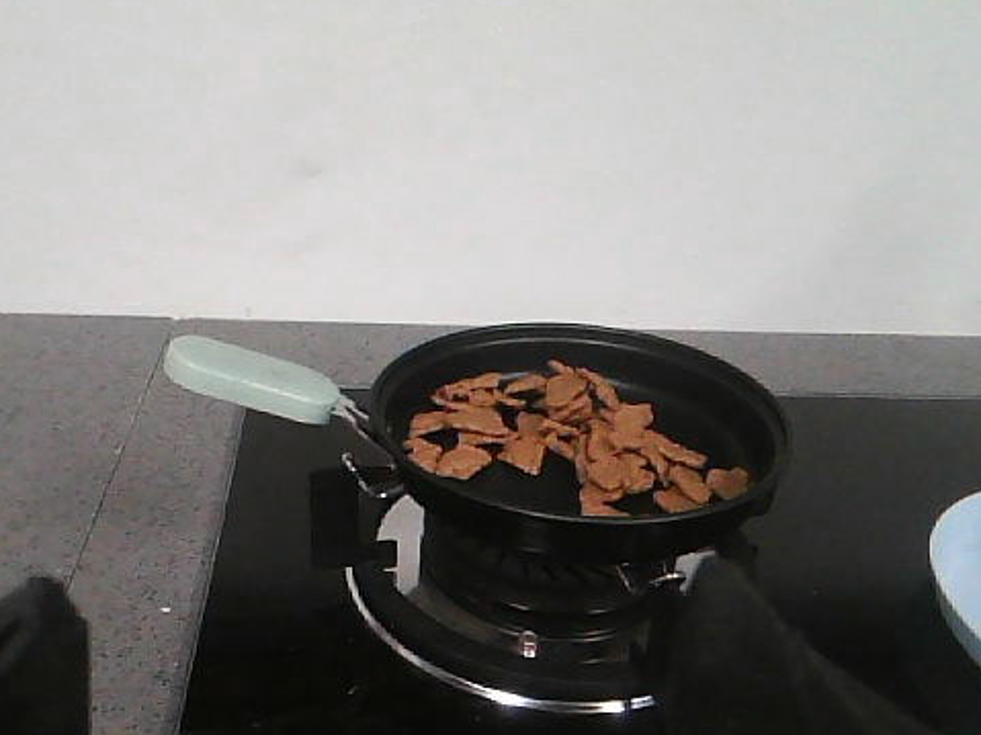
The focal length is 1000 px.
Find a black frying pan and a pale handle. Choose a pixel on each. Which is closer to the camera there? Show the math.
Black frying pan: pixel (711, 408), depth ~ 44.4 cm
Pale handle: pixel (209, 367), depth ~ 36.2 cm
Depths: 36.2 < 44.4
Closer to the camera: pale handle
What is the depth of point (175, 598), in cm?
43.4
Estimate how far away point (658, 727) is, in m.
0.366
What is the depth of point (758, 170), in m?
0.640
